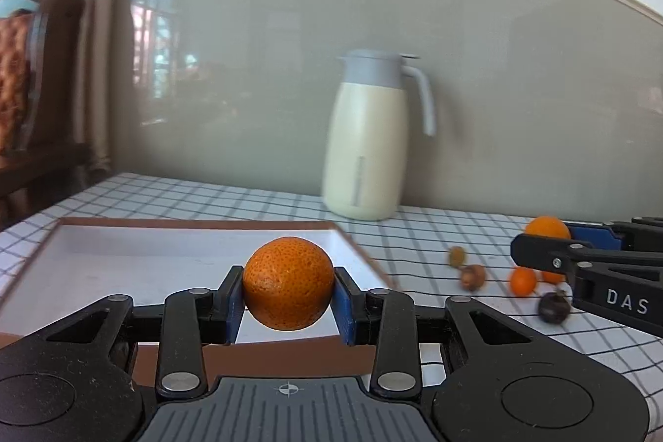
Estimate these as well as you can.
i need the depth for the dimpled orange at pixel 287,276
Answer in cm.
Approximately 12.6 cm.
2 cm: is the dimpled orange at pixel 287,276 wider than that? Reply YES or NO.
YES.
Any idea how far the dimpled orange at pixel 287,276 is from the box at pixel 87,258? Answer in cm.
Approximately 35.1 cm.
